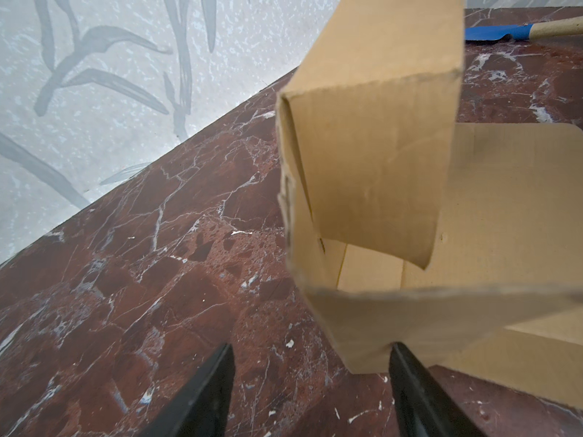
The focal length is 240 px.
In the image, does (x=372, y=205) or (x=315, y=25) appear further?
(x=315, y=25)

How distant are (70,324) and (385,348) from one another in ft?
1.108

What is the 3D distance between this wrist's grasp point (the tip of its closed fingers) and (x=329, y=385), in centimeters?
9.7

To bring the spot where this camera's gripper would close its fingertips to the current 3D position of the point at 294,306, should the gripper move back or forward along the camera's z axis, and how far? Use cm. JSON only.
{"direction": "forward", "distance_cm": 11.9}

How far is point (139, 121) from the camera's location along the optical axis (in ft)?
1.529

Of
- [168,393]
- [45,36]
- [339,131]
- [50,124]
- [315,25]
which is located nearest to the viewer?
[339,131]

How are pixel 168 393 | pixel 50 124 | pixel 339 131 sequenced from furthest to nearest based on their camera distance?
pixel 50 124, pixel 168 393, pixel 339 131

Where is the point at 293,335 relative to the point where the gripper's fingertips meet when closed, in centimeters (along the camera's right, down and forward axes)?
(-0.6, 3.8, 10.5)

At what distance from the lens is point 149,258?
12.36 inches

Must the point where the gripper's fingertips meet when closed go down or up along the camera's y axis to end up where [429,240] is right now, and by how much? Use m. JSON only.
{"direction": "up", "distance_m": 0.043}

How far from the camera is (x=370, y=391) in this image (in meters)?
0.159

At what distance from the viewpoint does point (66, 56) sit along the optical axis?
0.386 meters

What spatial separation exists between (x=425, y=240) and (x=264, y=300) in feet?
0.569

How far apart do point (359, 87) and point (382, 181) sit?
2.7 centimetres

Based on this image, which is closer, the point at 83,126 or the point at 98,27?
the point at 98,27

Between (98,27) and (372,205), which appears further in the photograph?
(98,27)

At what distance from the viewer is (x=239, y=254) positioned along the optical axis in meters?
0.269

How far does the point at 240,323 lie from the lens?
0.221 metres

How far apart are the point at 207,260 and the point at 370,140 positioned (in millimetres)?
247

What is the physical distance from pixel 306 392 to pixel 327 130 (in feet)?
0.559

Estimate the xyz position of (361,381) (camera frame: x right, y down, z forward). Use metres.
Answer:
(0.048, 0.104, 0.164)

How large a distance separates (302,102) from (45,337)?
0.377 m

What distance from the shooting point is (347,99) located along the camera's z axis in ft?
0.218

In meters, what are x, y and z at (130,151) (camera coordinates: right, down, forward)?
(-0.293, -0.115, 0.479)

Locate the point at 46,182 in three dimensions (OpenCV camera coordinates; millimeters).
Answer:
(-395, -55, 436)

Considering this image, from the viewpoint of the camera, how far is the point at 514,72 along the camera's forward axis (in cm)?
30.2

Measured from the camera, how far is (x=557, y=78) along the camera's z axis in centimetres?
27.1
